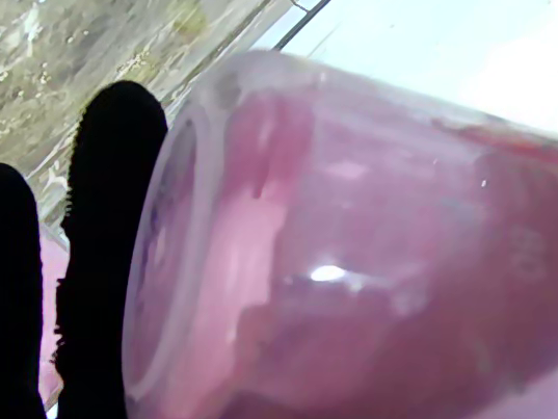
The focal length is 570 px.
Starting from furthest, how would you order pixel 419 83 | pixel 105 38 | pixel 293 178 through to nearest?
pixel 419 83 > pixel 105 38 > pixel 293 178

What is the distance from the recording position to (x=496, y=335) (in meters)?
0.074

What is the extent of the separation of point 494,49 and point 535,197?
610 mm

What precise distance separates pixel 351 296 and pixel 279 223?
1.3 cm

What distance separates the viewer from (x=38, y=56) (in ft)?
0.794

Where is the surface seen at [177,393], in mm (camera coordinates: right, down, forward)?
(-13, 24, 72)

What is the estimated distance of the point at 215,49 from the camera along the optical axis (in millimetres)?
493

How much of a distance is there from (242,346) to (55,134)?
29.2 cm

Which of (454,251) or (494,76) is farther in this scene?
(494,76)

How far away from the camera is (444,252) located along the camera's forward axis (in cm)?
7.2

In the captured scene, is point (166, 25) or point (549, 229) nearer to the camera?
point (549, 229)

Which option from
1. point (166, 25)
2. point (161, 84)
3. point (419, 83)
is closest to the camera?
point (166, 25)

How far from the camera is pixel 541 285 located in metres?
0.075

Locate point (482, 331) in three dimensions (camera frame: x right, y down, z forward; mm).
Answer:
(26, 16, 74)

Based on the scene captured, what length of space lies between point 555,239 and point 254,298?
41 mm

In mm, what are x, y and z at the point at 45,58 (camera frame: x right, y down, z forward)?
(-104, -67, 249)

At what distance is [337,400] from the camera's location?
0.239 feet

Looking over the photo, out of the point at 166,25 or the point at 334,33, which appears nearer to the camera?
the point at 166,25

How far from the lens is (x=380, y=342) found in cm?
7.1

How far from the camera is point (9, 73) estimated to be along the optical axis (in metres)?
0.232

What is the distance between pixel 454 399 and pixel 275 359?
0.98 inches

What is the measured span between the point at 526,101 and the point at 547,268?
1.951 feet

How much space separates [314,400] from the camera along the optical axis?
0.072 metres
